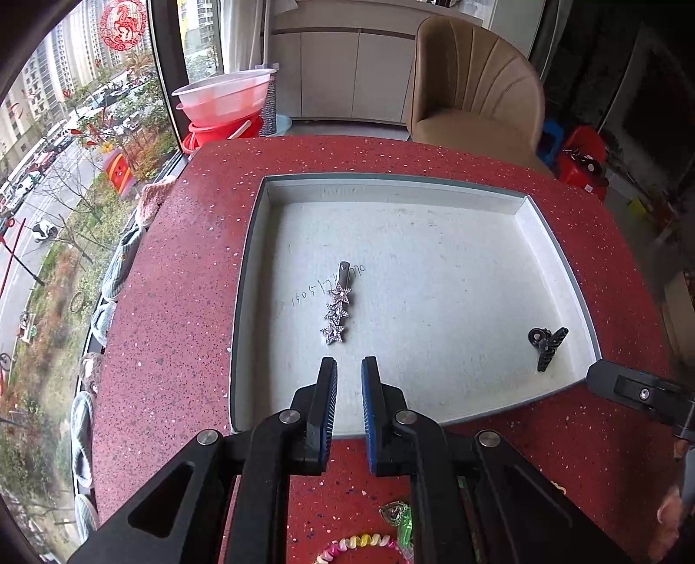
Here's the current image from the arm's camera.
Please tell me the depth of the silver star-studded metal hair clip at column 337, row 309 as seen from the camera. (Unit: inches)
7.4

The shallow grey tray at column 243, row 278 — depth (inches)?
6.8

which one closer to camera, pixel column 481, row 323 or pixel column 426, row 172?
pixel column 481, row 323

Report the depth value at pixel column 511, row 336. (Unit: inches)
7.8

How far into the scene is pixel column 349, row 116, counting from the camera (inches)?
51.6

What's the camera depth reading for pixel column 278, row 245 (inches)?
8.8

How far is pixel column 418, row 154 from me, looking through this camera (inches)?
12.8

